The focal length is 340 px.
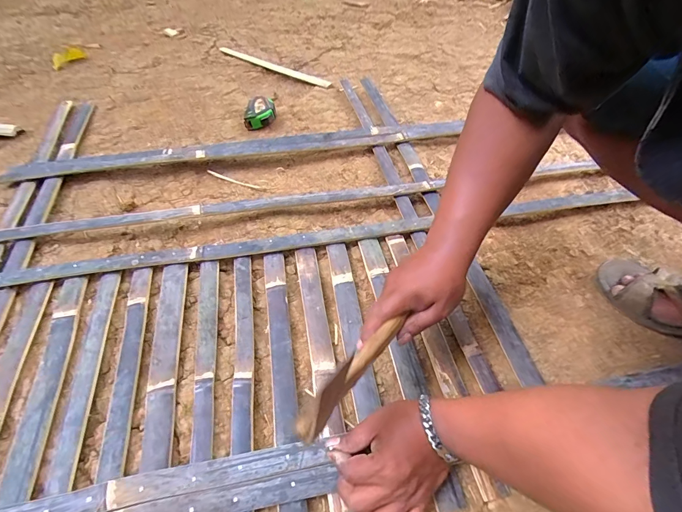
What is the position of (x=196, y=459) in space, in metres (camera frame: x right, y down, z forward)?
(-0.164, 0.230, 0.390)

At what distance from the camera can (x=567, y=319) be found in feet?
1.708

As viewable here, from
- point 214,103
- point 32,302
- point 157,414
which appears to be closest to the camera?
point 157,414

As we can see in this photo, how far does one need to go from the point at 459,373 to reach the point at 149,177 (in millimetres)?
689

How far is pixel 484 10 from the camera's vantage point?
132.6 centimetres

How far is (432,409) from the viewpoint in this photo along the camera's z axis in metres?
0.363

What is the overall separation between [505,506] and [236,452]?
31.1 centimetres

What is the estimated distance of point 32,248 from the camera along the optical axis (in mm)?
574

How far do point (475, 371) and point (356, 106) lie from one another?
67.8 centimetres

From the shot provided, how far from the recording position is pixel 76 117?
82.9cm

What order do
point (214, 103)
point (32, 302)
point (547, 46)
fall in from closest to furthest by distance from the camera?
1. point (547, 46)
2. point (32, 302)
3. point (214, 103)

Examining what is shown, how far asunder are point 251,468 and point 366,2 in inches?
65.03

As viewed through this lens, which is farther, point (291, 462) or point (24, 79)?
point (24, 79)

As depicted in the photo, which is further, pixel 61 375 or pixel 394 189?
pixel 394 189

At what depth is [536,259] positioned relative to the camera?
1.936 feet

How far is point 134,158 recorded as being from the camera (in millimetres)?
685

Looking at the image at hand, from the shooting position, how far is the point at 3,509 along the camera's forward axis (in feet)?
1.136

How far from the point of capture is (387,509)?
13.32 inches

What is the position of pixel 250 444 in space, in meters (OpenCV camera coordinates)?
(-0.107, 0.223, 0.407)

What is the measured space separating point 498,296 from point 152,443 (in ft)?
1.683

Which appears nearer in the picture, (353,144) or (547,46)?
(547,46)

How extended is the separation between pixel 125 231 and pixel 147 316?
0.667 feet

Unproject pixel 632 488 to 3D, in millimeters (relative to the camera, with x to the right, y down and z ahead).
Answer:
(156, 124, 184)
